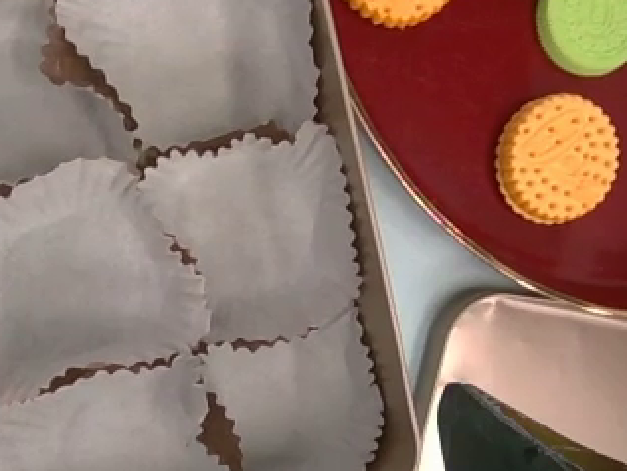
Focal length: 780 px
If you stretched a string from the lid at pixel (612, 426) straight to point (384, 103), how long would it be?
About 0.17 meters.
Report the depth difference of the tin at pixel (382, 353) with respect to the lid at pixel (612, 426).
About -0.08 meters.
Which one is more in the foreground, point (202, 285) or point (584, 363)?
Point (202, 285).
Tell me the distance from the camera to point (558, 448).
About 0.11 meters.
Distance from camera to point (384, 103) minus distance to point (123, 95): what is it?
About 0.05 meters.
